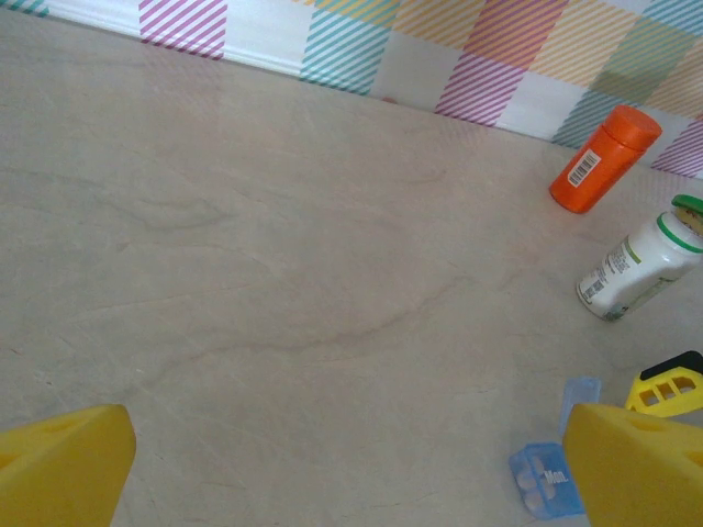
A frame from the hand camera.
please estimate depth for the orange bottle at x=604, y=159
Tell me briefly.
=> I'd say 438 millimeters.
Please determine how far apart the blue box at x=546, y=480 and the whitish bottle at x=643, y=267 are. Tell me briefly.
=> roughly 194 millimeters
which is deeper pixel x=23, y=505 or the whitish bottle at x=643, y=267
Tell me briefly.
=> Looks like the whitish bottle at x=643, y=267.
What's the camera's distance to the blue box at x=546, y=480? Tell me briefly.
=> 250 millimeters, roughly.
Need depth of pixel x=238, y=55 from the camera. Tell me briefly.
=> The camera is 485 millimeters from pixel x=238, y=55.
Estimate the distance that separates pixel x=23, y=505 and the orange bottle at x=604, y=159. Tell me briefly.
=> Looks like 509 millimeters.
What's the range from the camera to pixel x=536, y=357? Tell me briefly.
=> Roughly 334 millimeters from the viewpoint.
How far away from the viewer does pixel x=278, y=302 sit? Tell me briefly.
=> That's 299 millimeters.
